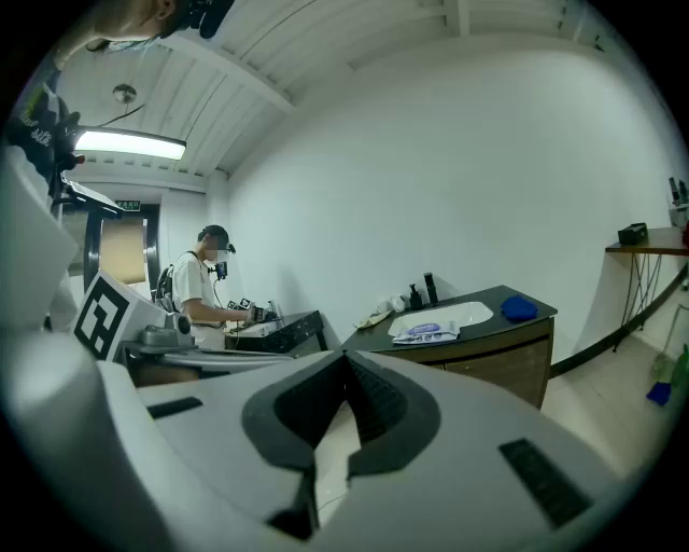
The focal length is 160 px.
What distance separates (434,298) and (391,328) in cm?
30.1

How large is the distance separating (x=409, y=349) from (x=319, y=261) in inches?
34.43

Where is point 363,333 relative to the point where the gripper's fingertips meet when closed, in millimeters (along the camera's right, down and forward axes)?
(97, 234, 638)

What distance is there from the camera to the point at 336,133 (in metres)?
1.009

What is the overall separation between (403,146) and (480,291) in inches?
38.23

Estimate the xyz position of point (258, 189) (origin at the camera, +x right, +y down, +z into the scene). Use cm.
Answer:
(-87.9, -86.6, 145.0)

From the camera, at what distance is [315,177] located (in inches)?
44.39

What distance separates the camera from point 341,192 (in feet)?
3.437

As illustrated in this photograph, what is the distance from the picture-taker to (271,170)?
134.4 cm

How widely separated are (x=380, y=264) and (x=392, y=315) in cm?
31.2

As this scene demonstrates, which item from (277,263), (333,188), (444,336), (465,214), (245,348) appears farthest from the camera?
(277,263)

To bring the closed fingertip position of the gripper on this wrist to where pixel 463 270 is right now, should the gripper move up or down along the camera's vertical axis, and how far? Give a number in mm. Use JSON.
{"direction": "up", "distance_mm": 72}

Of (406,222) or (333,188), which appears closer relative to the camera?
(406,222)

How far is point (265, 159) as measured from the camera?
1382 millimetres

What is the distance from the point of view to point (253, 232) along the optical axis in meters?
1.534

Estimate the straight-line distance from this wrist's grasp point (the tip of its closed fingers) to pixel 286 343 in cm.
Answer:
91.9

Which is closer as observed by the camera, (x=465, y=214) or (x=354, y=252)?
(x=465, y=214)

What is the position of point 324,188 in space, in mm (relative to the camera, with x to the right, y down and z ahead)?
(-145, -623, 1103)

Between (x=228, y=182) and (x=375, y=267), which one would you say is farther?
(x=228, y=182)

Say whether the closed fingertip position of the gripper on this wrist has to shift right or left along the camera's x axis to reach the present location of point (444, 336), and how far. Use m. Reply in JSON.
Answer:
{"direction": "right", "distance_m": 0.315}

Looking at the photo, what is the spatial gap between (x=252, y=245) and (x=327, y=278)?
0.990 m

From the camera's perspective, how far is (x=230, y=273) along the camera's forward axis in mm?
1657

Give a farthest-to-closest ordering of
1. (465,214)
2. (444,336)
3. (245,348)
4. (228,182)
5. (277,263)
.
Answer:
(228,182) → (277,263) → (245,348) → (465,214) → (444,336)

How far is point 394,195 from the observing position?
0.895 metres

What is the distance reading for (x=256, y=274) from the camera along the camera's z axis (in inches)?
61.79

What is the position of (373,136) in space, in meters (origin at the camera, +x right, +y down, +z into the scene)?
(0.192, -0.923, 0.895)

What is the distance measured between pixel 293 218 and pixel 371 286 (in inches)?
32.83
